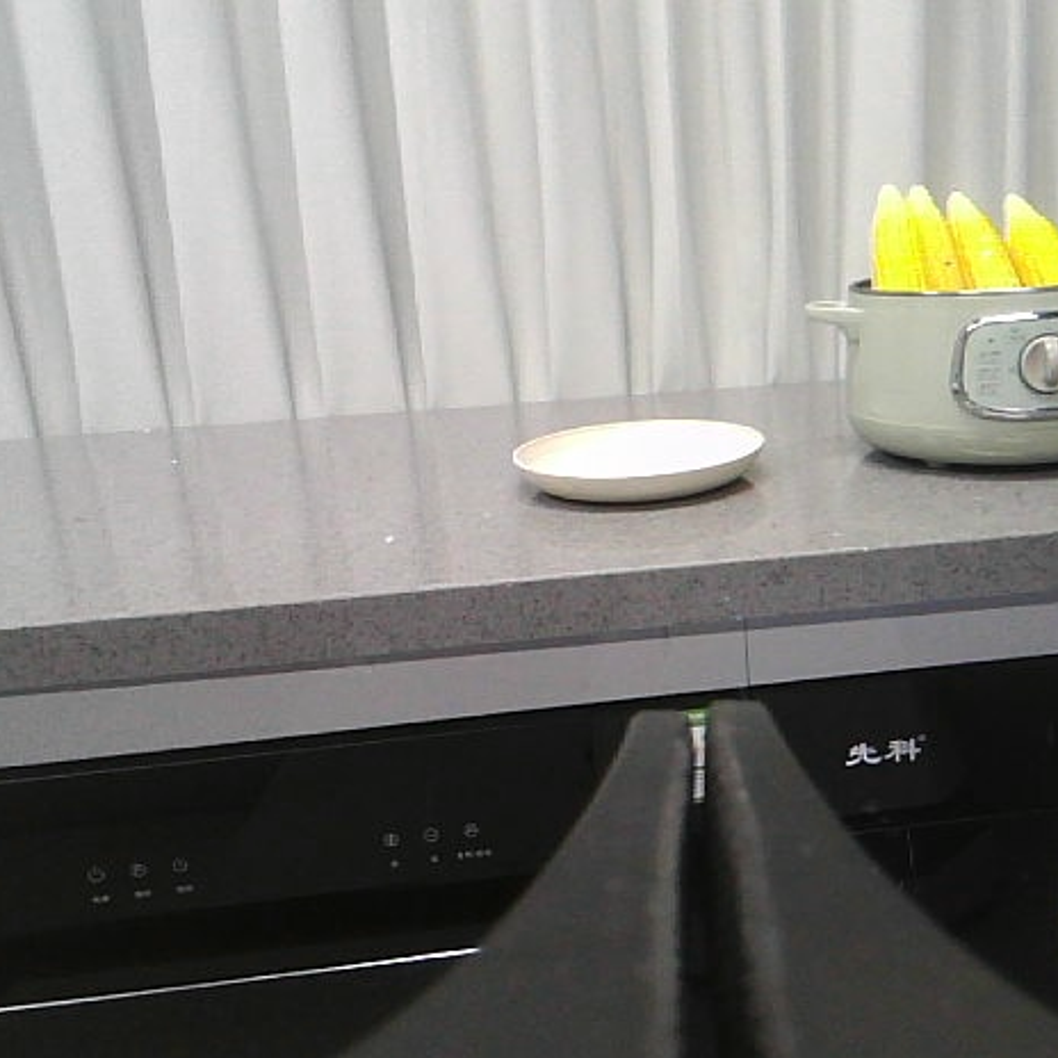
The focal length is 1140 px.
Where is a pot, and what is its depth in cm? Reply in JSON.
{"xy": [979, 375], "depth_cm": 79.1}
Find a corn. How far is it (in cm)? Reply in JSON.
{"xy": [1045, 261], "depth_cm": 92.6}
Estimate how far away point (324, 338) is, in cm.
124.1
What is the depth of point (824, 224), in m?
1.273
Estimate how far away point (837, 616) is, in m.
0.704
